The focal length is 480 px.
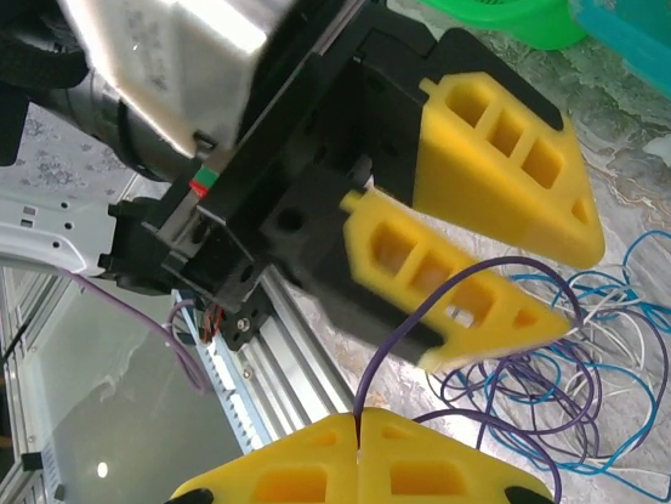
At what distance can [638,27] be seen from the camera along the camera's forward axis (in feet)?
0.898

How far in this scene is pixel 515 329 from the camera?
11.1cm

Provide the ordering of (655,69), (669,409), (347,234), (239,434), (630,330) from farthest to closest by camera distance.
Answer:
1. (239,434)
2. (630,330)
3. (669,409)
4. (655,69)
5. (347,234)

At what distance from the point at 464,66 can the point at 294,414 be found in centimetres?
39.0

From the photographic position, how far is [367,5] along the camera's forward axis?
120 millimetres

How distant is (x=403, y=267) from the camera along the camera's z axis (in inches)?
4.18

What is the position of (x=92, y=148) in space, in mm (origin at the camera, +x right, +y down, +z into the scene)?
(-358, -152, 710)

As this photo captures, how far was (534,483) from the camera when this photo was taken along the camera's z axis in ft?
0.208

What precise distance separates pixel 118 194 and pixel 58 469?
424 mm

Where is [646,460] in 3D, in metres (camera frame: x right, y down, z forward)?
(0.182, 0.123, 0.268)

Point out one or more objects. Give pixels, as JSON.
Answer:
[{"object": "thin purple strand", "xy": [448, 284]}]

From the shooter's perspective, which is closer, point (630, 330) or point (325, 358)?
point (630, 330)

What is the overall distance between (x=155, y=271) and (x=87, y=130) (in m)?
0.317

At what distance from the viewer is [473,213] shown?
14.0cm

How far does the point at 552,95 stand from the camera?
35.5cm

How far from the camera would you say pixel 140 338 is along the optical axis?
0.643m

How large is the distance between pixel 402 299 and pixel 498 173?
4.2cm

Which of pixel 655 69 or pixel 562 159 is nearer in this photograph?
pixel 562 159
